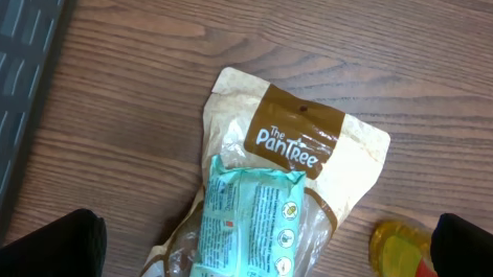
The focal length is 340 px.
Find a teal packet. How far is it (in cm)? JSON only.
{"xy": [244, 260], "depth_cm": 24.4}
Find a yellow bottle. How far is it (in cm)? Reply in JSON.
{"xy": [400, 256], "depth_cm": 25.5}
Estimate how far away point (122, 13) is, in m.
0.303
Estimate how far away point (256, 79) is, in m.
0.293
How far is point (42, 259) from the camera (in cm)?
7.2
